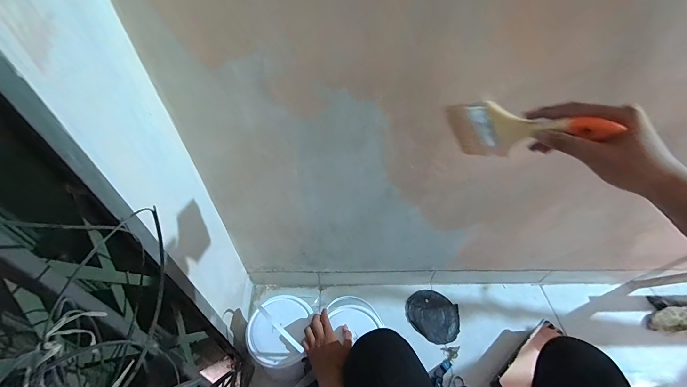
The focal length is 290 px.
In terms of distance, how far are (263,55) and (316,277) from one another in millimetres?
718

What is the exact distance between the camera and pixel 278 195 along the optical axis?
0.701m

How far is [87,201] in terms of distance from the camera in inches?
14.42

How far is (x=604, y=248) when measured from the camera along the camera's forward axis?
87.5 cm

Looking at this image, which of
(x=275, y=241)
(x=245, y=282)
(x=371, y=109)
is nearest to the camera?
(x=371, y=109)

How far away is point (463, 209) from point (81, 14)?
2.530ft

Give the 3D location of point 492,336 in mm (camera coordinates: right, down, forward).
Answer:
(474, 453, 919)

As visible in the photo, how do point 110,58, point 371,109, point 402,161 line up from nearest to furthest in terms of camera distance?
point 110,58 → point 371,109 → point 402,161

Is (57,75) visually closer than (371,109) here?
Yes

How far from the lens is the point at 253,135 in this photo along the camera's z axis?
589 mm

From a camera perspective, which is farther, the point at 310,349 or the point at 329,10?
the point at 310,349

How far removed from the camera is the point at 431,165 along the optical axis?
0.639 m

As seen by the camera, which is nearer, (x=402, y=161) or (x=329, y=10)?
(x=329, y=10)

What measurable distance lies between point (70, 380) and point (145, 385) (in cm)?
17.7

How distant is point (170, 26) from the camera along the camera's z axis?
0.437 meters

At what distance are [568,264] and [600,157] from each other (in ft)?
2.610

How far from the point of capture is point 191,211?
61.9 centimetres

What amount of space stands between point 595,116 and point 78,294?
0.618 metres

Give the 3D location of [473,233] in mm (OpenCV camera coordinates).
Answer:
(367, 113, 821)

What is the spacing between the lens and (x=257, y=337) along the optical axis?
2.397 feet

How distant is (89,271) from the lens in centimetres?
36.9

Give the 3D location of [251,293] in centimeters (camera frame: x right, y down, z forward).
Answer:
(-31.5, 34.0, 99.1)

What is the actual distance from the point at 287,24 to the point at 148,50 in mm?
224
